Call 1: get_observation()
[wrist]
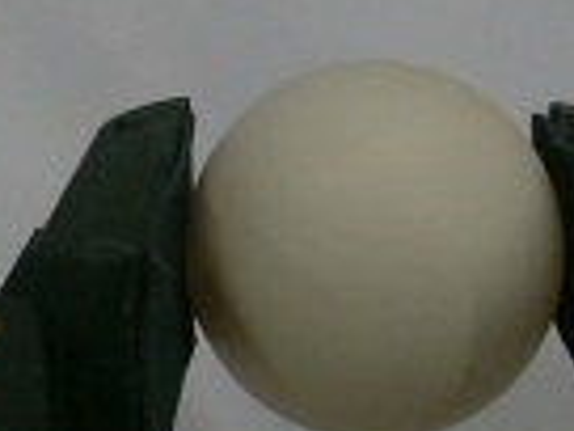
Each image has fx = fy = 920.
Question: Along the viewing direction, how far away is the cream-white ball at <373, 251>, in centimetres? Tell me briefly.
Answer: About 7.8 cm.

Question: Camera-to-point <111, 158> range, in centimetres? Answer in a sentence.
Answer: I'd estimate 8.8 cm.

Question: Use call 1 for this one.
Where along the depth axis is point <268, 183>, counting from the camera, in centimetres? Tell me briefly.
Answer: Close to 8.3 cm.

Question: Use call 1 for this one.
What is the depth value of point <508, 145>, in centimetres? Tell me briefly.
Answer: Estimated at 8.6 cm.

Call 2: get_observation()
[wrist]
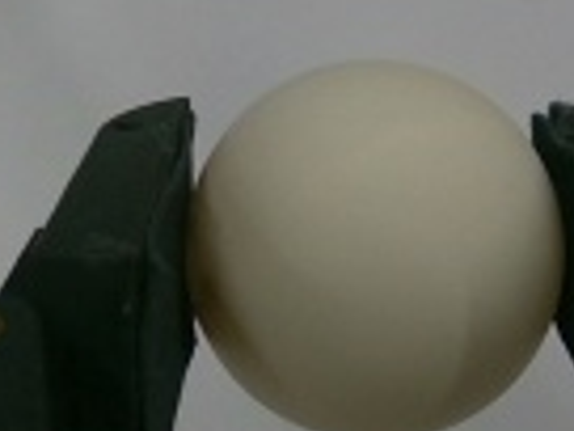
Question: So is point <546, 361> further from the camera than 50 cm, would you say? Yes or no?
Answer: No.

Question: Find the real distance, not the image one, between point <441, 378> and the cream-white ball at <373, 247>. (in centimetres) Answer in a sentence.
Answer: I'd say 1.4 cm.

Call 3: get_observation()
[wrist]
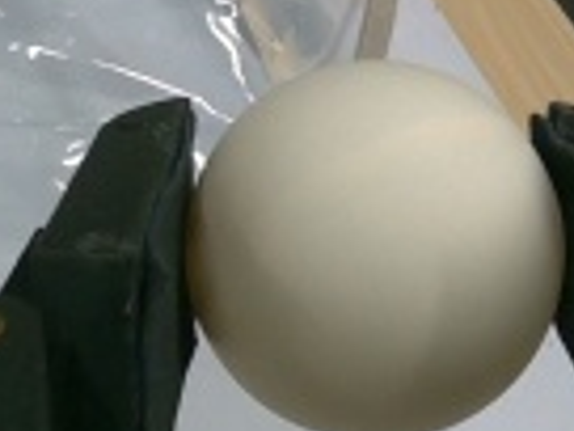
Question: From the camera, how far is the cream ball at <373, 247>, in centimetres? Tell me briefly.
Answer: Roughly 8.2 cm.

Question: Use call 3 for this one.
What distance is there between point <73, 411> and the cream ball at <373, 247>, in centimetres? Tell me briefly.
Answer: Just about 2.9 cm.

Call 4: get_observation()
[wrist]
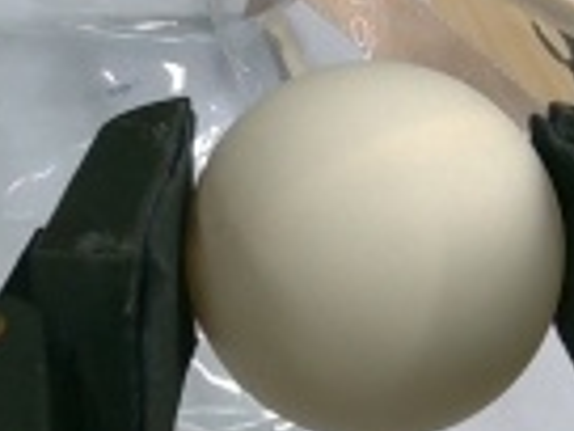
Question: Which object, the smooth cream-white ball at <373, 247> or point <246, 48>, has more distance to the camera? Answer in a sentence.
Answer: Point <246, 48> is farther.

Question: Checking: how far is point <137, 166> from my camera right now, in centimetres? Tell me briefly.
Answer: Somewhere near 8.7 cm.

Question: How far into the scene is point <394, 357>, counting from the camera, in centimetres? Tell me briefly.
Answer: Maybe 8.5 cm.

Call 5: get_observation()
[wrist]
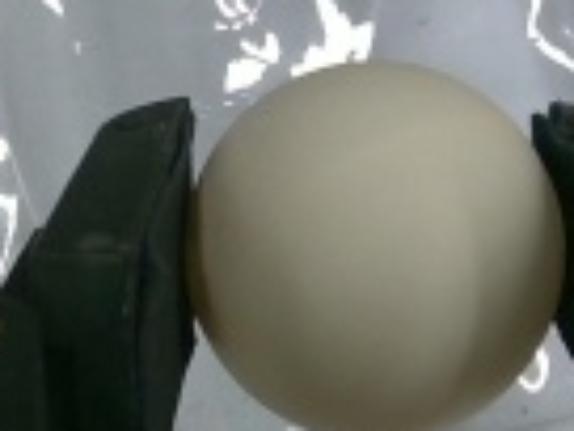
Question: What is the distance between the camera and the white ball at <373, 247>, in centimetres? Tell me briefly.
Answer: Approximately 8.4 cm.

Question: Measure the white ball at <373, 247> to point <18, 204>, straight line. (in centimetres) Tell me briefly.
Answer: About 18.2 cm apart.

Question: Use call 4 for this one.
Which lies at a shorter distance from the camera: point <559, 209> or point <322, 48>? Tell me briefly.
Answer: Going with point <559, 209>.

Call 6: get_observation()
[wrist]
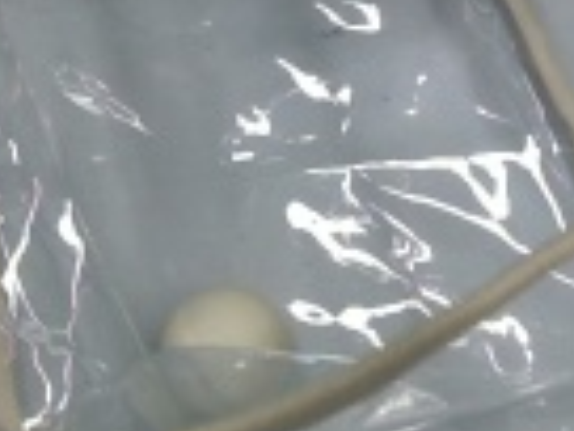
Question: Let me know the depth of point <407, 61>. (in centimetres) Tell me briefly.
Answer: 38.4 cm, roughly.

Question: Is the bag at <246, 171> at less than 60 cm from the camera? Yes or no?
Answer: Yes.

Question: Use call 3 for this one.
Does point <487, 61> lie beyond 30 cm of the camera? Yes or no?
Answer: Yes.

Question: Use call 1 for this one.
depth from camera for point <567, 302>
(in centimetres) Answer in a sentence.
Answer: That's 9.0 cm.

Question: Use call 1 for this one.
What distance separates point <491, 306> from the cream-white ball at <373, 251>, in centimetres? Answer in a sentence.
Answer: They're about 1.2 cm apart.

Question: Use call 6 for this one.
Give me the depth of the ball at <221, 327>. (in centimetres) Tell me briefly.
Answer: Somewhere near 29.5 cm.

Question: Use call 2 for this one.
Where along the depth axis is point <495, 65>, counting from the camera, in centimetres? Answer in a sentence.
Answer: It's roughly 24.6 cm from the lens.

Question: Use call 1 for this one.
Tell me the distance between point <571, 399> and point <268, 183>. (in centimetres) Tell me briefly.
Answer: approx 11.5 cm

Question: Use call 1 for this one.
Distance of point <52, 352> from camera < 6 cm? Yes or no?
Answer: No.

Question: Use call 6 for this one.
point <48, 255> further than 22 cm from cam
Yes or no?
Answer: Yes.

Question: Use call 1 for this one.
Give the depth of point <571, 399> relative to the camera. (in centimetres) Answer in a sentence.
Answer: Point <571, 399> sits about 17.6 cm away.

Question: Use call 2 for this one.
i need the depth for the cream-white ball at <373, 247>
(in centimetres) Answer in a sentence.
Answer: The depth is 7.9 cm.

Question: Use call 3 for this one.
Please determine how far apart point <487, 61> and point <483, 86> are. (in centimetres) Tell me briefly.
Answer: Just about 3.7 cm.

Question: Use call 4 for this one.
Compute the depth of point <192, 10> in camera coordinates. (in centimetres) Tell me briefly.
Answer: 43.6 cm, roughly.

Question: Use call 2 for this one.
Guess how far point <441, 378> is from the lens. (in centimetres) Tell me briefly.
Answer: 8.2 cm or so.

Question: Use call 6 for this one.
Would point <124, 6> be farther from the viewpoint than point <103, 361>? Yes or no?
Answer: Yes.

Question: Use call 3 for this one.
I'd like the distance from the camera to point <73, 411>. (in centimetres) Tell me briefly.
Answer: Approximately 7.5 cm.

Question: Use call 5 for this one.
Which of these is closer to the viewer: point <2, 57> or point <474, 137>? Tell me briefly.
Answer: Going with point <474, 137>.

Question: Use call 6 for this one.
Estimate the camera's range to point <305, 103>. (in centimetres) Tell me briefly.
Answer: 36.6 cm or so.

